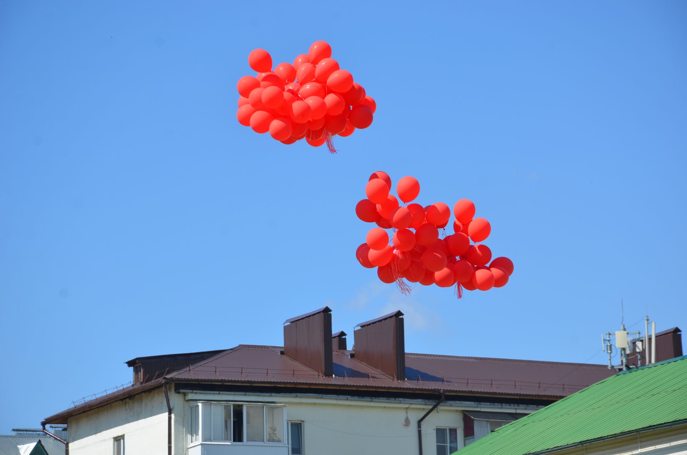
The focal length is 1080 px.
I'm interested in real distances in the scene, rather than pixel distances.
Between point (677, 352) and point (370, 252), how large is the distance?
23.8 meters

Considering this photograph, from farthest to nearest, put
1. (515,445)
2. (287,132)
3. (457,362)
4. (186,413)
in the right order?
(457,362), (186,413), (515,445), (287,132)

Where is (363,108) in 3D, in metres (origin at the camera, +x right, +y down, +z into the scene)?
(0.33, -1.97, 17.81)

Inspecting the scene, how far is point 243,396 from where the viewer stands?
102 ft

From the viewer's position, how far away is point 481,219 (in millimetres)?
18859

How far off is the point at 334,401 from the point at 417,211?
15.2 metres

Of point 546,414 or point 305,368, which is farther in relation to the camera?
point 305,368

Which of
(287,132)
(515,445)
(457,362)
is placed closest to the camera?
(287,132)

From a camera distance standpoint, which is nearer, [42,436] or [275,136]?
[275,136]

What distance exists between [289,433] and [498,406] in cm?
716

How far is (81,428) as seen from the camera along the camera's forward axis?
36.1 m

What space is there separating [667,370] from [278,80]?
10431mm

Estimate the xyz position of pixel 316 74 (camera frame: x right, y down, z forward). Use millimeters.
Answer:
(-441, -2491, 17547)

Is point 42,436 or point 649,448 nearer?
point 649,448

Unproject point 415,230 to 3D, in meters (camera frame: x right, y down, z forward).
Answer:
(1.23, 0.05, 18.28)

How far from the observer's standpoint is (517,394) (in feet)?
114

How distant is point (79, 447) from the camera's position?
118 ft

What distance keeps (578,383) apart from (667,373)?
652 inches

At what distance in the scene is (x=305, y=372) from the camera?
33188mm

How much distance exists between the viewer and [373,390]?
3288cm

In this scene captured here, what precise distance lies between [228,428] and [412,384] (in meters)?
6.40

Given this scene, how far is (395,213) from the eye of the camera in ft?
58.7

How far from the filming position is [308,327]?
113 ft
